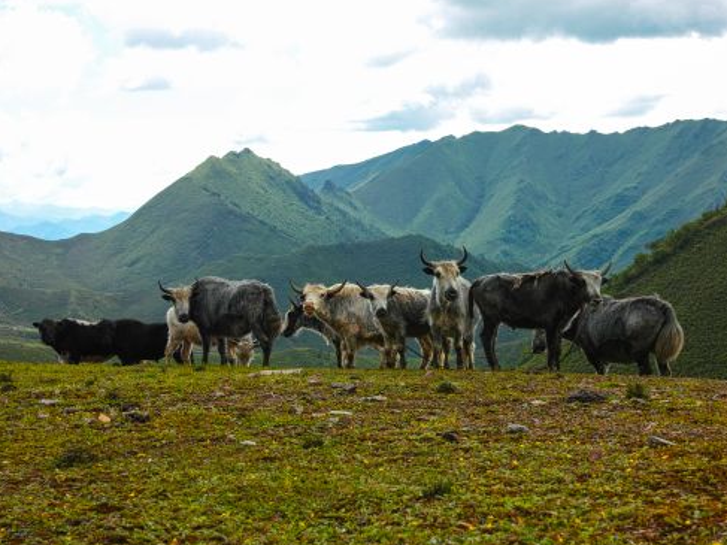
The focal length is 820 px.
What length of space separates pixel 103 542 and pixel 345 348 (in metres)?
19.4

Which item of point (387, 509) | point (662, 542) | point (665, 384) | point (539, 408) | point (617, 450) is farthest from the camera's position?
point (665, 384)

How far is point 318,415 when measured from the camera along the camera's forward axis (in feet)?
49.4

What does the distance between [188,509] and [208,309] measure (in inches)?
774

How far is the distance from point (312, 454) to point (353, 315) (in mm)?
15645

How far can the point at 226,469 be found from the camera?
1184cm

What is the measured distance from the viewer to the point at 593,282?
24.0 metres

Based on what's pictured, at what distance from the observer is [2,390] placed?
63.9 feet

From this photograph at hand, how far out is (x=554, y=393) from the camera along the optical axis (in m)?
16.9

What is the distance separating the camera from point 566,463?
11041 mm

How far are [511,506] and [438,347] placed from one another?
623 inches

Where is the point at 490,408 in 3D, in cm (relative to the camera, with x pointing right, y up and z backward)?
(241, -258, -1544)

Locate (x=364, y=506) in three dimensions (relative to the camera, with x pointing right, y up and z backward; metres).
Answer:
(0.02, -2.84, -9.91)

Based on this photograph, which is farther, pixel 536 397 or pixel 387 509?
pixel 536 397

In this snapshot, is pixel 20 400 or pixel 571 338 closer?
pixel 20 400

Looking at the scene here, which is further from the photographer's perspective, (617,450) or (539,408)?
(539,408)

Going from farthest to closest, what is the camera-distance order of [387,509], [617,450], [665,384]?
[665,384], [617,450], [387,509]

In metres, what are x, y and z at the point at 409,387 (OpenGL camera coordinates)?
(1.06, -2.62, -18.56)

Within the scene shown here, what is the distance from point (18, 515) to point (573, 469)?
6.95 metres

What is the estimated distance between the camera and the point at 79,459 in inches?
490

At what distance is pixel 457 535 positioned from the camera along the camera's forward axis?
8.77 metres

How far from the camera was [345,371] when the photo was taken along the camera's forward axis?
24.1 metres

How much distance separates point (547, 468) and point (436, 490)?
1.73 meters
